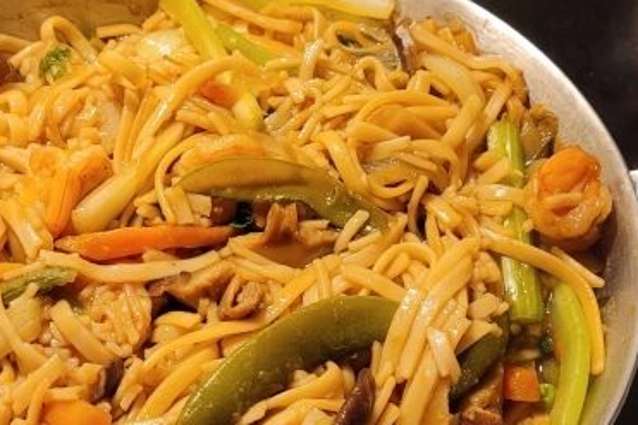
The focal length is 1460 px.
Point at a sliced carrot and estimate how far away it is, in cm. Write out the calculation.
Location: (141, 240)
Edge pixels: (57, 248), (233, 231)
Span in pixels = √((233 - 57)² + (248 - 231)²) = 177 px
True span ≈ 5.5 cm
Depth = focal length · true span / span in pixels = 1460 · 5.5 / 177 = 45.4 cm
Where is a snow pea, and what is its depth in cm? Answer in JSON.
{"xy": [277, 363], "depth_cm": 42.6}
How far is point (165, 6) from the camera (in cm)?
53.4
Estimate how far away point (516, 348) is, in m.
0.459
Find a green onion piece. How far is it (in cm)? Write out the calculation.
Location: (513, 269)
Edge pixels: (504, 119), (527, 320)
Span in pixels = √((527 - 504)² + (320 - 119)²) = 202 px
True span ≈ 6.4 cm
Depth = focal length · true span / span in pixels = 1460 · 6.4 / 202 = 46.3 cm
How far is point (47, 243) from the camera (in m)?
0.455
